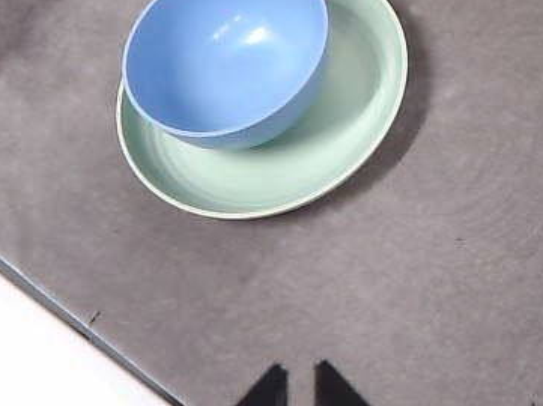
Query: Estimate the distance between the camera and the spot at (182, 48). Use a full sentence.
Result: The distance between the lens and the spot at (182, 48) is 470 mm.
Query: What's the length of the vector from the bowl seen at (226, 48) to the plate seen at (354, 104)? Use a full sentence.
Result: The estimated distance from the plate seen at (354, 104) to the bowl seen at (226, 48) is 102 mm.
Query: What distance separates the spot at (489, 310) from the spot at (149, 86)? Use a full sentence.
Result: The direct distance between the spot at (489, 310) and the spot at (149, 86) works out to 252 mm.
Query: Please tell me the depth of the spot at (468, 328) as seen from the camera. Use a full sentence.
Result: Measured from the camera, the spot at (468, 328) is 366 mm away.
